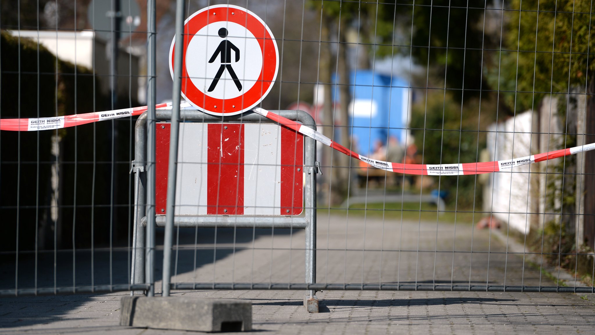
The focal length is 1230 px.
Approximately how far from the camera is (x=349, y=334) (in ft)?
27.3

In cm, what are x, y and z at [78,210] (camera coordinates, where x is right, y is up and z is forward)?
(-340, -67, 1912)

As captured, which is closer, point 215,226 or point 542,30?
point 215,226

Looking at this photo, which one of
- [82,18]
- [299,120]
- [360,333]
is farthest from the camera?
[82,18]

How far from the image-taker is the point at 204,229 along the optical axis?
2556cm

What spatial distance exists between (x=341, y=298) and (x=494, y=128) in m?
20.4

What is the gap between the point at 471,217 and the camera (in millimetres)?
31516

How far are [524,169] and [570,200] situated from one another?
6.00 meters

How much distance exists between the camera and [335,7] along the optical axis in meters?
30.2

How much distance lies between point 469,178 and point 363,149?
133 feet

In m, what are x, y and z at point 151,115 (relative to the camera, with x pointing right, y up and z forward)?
(-1.03, 0.36, 8.66)

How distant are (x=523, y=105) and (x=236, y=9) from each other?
17.7 metres

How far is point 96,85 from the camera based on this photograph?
65.1 ft

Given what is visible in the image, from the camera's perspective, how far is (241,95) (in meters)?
9.55

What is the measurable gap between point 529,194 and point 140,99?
1808cm

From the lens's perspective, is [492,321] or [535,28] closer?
[492,321]

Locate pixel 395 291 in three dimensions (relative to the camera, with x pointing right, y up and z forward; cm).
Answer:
(92, -116, 1156)

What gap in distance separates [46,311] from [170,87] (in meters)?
54.4

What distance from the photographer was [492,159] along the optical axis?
29.4 meters

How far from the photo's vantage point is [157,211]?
9984 millimetres

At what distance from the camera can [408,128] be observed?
857cm

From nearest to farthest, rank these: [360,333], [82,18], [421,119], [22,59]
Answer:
[360,333], [22,59], [82,18], [421,119]
